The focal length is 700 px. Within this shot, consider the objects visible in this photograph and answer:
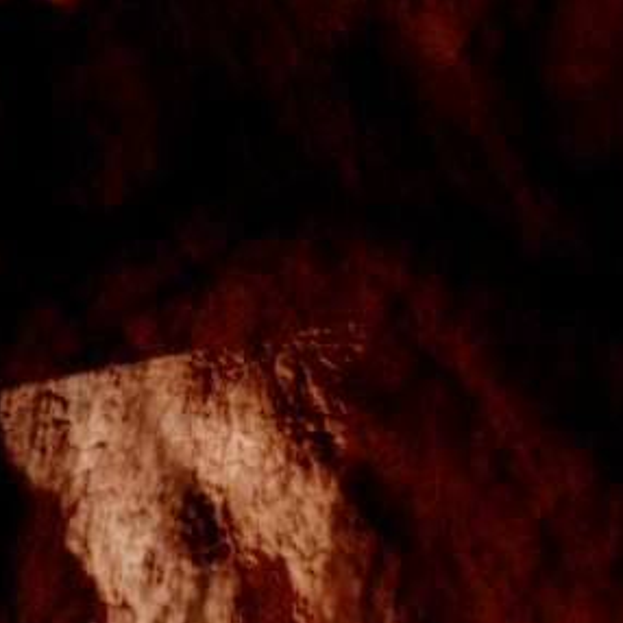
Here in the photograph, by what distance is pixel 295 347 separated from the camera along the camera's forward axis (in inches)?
111

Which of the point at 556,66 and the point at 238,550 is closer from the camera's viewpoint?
the point at 238,550

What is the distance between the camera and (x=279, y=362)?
2.79 metres

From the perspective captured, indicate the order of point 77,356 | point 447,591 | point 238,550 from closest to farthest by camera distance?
1. point 447,591
2. point 238,550
3. point 77,356

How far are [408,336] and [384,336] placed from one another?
0.32ft

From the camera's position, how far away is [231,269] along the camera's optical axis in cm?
318

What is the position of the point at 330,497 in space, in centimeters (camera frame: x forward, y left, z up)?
(239, -6, -59)

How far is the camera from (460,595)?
229 centimetres

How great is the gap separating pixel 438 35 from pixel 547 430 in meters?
1.87

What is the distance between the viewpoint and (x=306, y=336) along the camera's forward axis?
9.34 ft

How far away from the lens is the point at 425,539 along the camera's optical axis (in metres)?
2.36

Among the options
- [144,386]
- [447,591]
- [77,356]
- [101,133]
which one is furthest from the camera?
[101,133]

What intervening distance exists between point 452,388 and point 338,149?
1.31m

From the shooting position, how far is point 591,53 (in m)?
3.27

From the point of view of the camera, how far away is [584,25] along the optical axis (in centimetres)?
331

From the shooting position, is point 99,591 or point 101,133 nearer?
point 99,591

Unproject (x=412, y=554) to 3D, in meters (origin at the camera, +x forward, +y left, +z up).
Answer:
(2.33, -0.31, -0.74)

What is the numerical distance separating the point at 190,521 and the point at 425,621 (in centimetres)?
84

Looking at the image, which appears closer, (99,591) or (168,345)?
(99,591)

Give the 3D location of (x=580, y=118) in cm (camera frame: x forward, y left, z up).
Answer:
(317, -125, 90)

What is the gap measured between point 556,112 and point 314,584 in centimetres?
227

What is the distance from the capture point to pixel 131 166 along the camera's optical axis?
11.2 ft

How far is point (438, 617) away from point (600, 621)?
506mm
